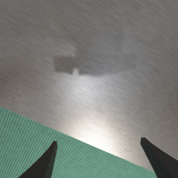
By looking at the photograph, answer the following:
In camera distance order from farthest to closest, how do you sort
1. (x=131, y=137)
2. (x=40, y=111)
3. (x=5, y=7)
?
1. (x=131, y=137)
2. (x=40, y=111)
3. (x=5, y=7)

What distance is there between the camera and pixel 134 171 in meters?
1.38

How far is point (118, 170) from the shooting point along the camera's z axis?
1361 mm

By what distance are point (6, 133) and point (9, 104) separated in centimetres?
124.1

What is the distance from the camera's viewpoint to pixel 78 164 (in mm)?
1313

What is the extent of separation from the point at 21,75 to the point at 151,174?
5.972ft

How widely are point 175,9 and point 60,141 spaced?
1296mm

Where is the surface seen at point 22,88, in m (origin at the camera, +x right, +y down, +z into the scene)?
(-0.115, -0.001, 0.196)

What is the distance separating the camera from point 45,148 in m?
1.22

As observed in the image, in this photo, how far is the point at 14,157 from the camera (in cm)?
124.8

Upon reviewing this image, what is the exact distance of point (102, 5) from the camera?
163 millimetres

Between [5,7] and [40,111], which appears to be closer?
[5,7]

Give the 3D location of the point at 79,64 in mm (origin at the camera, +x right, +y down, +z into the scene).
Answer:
(-15, -40, 187)

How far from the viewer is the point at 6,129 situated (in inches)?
44.68

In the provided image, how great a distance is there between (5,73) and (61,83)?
9.2 centimetres

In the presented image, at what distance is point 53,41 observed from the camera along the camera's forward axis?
175 mm

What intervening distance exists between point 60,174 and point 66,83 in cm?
157.2

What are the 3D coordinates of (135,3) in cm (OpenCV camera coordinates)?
(6.4, -12.0, 16.4)

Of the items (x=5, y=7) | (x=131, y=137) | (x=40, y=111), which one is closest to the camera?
(x=5, y=7)

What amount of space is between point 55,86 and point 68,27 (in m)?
0.09

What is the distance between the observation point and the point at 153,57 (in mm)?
189

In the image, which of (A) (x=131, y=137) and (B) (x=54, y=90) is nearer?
(B) (x=54, y=90)

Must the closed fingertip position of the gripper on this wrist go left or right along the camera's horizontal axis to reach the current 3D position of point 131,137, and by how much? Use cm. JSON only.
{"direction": "right", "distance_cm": 7.9}

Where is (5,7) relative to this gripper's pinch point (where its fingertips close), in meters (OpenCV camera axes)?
(-0.126, -0.156, 0.068)

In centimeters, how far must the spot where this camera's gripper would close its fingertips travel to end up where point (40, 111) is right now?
15.5
